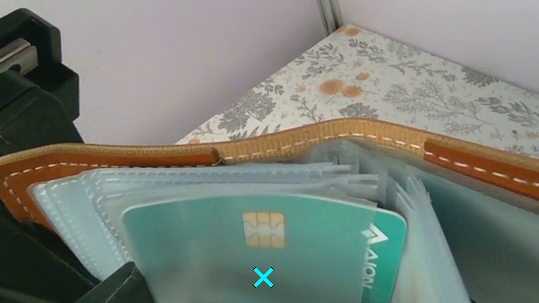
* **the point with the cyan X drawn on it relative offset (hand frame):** Left: 0.3 centimeters, then up: 1.2 centimeters, then back: 1.1 centimeters
